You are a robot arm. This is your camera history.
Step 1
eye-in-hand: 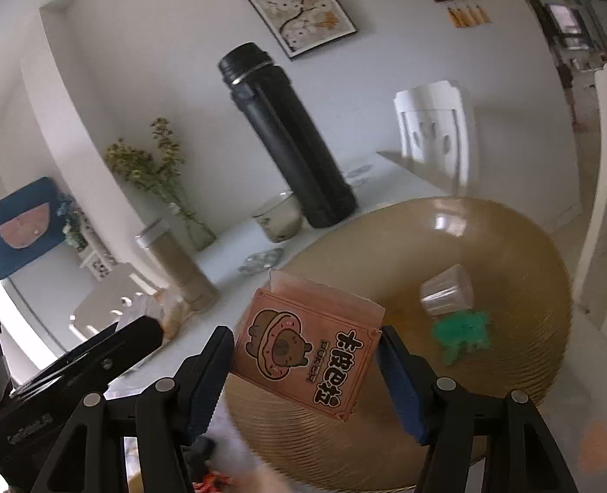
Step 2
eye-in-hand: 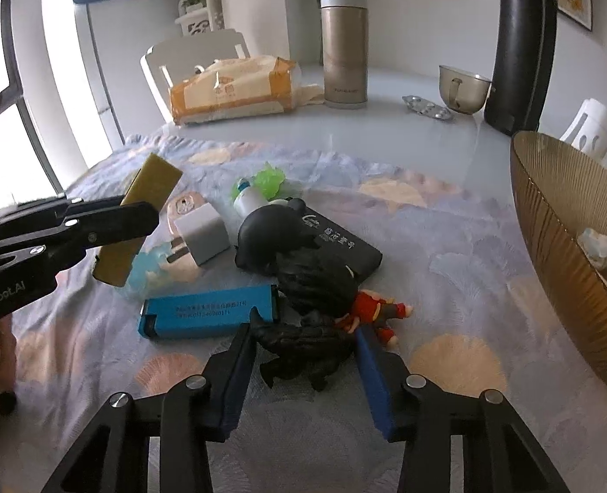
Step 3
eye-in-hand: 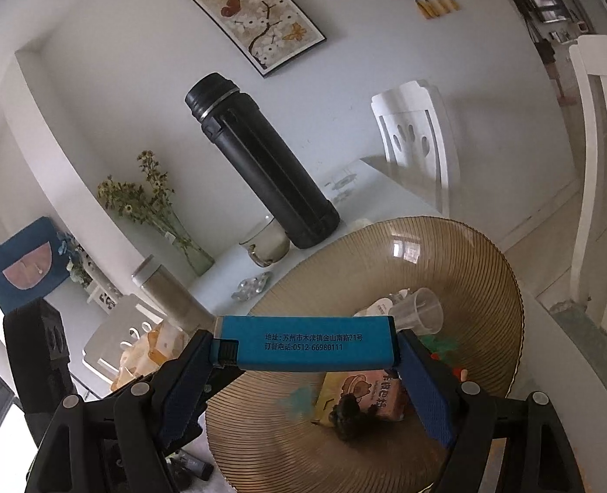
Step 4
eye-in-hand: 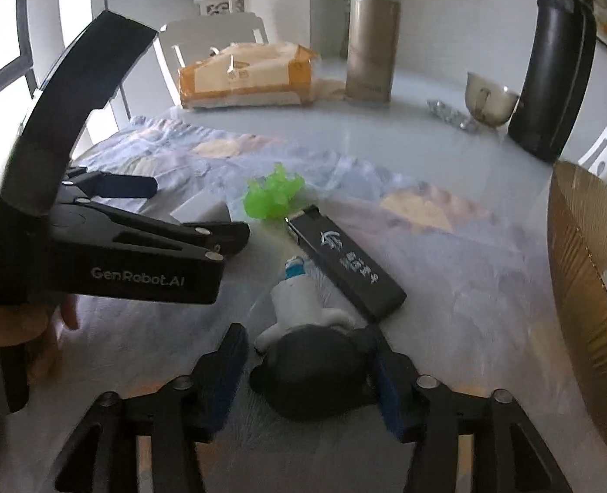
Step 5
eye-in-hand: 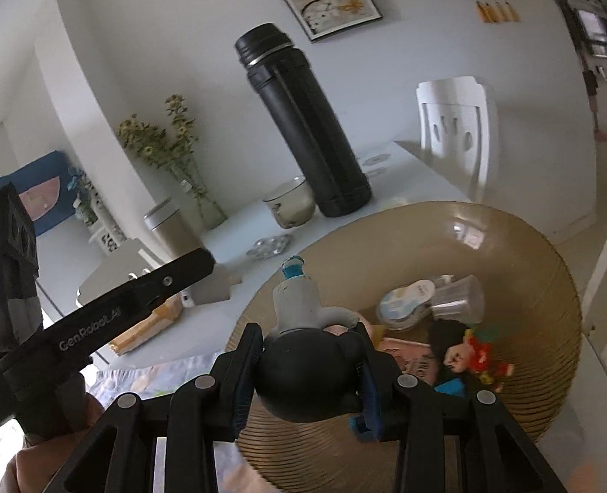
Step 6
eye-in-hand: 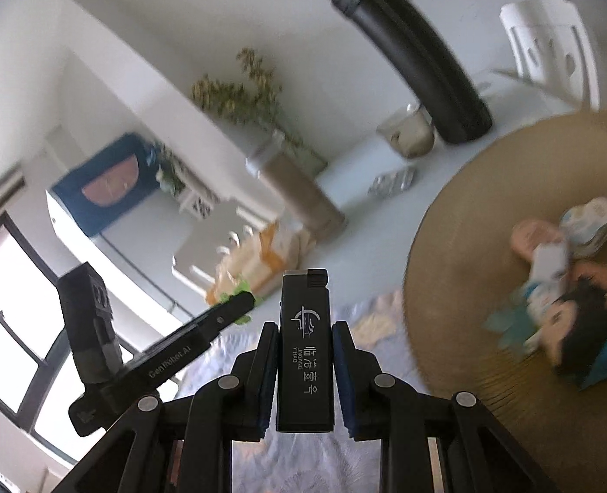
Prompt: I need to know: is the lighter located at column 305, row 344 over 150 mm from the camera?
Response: nope

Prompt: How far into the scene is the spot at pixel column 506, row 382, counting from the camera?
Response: The distance from the camera to the spot at pixel column 506, row 382 is 110 mm.

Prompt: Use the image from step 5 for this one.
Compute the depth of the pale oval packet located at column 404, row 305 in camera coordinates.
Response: As far as I can tell, the pale oval packet located at column 404, row 305 is 234 mm from the camera.

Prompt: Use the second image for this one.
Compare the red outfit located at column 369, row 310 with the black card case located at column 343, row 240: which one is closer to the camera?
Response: Comparing how far the red outfit located at column 369, row 310 and the black card case located at column 343, row 240 are from the camera, the nearer is the red outfit.

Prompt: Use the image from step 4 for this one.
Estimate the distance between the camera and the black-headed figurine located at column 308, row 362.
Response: The black-headed figurine located at column 308, row 362 lies at roughly 84 mm from the camera.

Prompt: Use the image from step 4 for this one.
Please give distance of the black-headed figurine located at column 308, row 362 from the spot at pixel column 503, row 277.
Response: From the black-headed figurine located at column 308, row 362 to the spot at pixel column 503, row 277 it is 150 mm.

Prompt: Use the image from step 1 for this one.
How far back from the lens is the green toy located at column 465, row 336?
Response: Looking through the camera, the green toy located at column 465, row 336 is about 171 mm away.

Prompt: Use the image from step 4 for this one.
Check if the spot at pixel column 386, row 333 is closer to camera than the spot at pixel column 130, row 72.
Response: yep

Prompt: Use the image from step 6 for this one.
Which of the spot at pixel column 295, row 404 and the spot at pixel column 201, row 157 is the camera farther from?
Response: Looking at the spot at pixel column 295, row 404 and the spot at pixel column 201, row 157, the one further back is the spot at pixel column 201, row 157.

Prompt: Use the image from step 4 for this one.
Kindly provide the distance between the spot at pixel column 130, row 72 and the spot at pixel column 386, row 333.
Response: The direct distance between the spot at pixel column 130, row 72 and the spot at pixel column 386, row 333 works out to 1082 mm.

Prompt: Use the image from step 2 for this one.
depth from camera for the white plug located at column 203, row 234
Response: Seen from the camera, the white plug located at column 203, row 234 lies at a depth of 157 mm.

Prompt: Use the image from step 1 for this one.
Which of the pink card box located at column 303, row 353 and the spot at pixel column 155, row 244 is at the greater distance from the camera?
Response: From the camera's viewpoint, the farther of the pink card box located at column 303, row 353 and the spot at pixel column 155, row 244 is the spot at pixel column 155, row 244.

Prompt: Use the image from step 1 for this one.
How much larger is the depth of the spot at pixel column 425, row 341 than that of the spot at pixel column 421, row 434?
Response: Behind the spot at pixel column 421, row 434, at a greater camera distance, sits the spot at pixel column 425, row 341, by 149 mm.

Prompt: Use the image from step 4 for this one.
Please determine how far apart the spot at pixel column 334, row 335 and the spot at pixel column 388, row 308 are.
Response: From the spot at pixel column 334, row 335 to the spot at pixel column 388, row 308 it is 45 mm.

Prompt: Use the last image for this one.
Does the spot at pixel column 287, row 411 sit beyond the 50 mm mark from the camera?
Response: yep

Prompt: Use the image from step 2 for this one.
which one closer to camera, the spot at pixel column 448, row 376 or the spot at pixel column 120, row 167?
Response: Of the spot at pixel column 120, row 167 and the spot at pixel column 448, row 376, the one nearer the lens is the spot at pixel column 448, row 376.

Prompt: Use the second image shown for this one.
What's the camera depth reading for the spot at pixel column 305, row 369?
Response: The distance between the lens and the spot at pixel column 305, row 369 is 104 mm.

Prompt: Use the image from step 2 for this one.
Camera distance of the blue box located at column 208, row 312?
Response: From the lens, the blue box located at column 208, row 312 is about 131 mm away.

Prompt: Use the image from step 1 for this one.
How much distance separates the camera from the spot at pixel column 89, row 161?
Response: Along the camera's viewing axis, the spot at pixel column 89, row 161 is 710 mm out.

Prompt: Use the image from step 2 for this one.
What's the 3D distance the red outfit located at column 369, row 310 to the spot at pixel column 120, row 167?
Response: distance from the red outfit located at column 369, row 310 to the spot at pixel column 120, row 167 is roughly 366 mm

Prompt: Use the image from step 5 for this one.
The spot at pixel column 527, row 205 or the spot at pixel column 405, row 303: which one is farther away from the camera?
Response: Out of the spot at pixel column 527, row 205 and the spot at pixel column 405, row 303, the one further from the camera is the spot at pixel column 527, row 205.

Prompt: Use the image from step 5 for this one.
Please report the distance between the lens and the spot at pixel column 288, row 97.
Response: The spot at pixel column 288, row 97 appears at a camera distance of 388 mm.

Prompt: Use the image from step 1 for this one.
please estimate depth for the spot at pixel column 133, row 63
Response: The distance from the camera to the spot at pixel column 133, row 63 is 695 mm.

